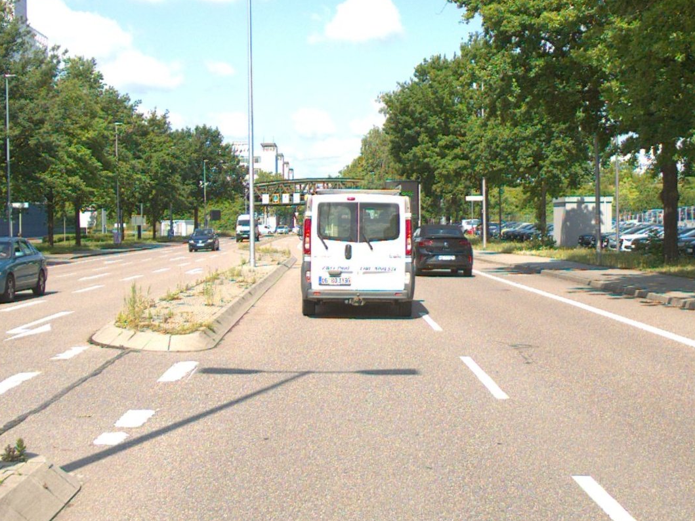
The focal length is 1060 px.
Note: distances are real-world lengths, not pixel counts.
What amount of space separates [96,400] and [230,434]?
1933mm

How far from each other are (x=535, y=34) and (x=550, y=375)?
848 inches

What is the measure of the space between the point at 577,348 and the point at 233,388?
5259mm

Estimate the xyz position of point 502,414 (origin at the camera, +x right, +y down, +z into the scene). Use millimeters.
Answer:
(1260, 1193, 8653)

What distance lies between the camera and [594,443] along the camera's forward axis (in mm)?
7495

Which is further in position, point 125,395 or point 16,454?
point 125,395

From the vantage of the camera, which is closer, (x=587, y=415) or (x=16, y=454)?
(x=16, y=454)

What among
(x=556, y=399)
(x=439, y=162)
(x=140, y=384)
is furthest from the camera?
(x=439, y=162)

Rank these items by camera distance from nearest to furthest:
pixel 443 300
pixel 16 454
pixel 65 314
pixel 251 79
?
pixel 16 454 → pixel 65 314 → pixel 443 300 → pixel 251 79

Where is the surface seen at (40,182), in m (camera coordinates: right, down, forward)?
(-20.86, -5.05, 72.13)

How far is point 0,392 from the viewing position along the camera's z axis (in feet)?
32.3

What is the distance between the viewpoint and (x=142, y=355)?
12.1 meters

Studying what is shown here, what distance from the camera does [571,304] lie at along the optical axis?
67.0ft

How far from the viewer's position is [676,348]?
44.6 ft

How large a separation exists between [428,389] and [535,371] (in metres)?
1.76

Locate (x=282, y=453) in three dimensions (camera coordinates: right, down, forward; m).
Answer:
(-0.43, 1.22, 7.06)

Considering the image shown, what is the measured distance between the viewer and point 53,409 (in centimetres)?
869

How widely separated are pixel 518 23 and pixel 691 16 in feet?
24.5

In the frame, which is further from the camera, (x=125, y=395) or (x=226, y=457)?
(x=125, y=395)

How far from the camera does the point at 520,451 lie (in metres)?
7.29

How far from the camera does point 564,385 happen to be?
1038 cm

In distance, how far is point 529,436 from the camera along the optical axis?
7.71m

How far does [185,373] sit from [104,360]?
155cm
